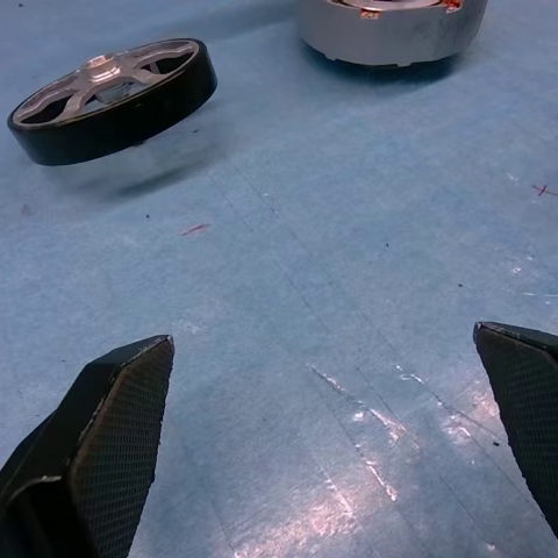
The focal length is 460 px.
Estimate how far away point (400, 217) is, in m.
0.167
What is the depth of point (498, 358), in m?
0.095
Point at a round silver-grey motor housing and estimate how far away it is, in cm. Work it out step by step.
Location: (358, 31)
Edges: (300, 33), (477, 33)
Size in pixels = 477 - 300 = 177 px
Actual size ~ 8.5 cm
Distance = focal length * actual size / size in pixels = 460 * 8.5 / 177 = 22.1 cm
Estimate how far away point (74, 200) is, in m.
0.182
